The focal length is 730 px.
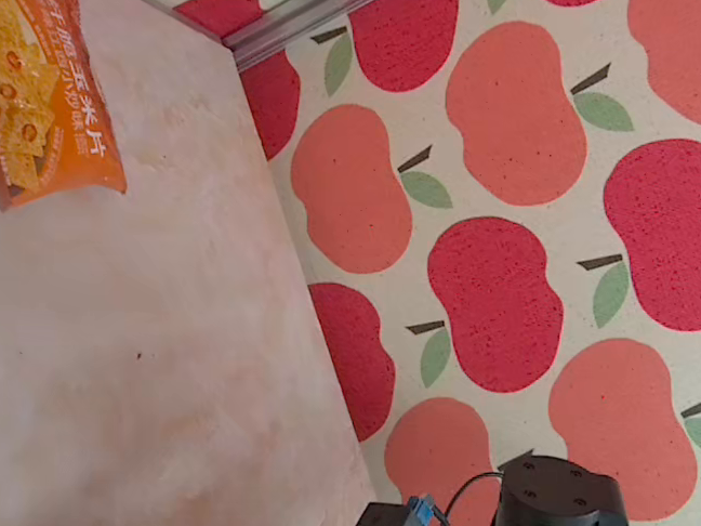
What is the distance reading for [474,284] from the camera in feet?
2.70

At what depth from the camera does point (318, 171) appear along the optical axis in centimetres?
88.3

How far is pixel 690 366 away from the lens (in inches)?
29.50

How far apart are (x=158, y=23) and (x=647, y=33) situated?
19.26 inches

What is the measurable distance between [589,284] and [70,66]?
560 millimetres

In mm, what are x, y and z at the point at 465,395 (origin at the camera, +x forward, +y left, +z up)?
(825, -132, -145)

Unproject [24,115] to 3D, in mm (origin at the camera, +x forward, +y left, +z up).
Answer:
(399, 176, 73)

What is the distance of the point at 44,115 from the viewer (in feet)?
1.36

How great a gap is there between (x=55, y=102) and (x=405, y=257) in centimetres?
49.2

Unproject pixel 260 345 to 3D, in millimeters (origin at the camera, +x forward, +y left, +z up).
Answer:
(644, 80, -71)

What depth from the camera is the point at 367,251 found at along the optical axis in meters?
0.86

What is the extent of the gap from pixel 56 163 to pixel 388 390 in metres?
0.52

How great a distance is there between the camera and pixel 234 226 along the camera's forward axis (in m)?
0.68

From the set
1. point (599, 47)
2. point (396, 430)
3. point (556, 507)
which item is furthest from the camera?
point (396, 430)

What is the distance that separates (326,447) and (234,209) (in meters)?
0.23

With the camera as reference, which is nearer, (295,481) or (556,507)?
(556,507)

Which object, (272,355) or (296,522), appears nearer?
(296,522)

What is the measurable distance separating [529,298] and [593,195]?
122 mm

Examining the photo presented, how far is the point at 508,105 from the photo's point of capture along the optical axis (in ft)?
2.66

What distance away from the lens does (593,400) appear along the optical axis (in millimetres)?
780

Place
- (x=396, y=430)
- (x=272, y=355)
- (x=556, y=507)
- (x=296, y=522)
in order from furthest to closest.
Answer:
(x=396, y=430) → (x=272, y=355) → (x=296, y=522) → (x=556, y=507)

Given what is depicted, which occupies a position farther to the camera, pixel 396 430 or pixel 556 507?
pixel 396 430

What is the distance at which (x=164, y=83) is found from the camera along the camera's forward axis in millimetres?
653
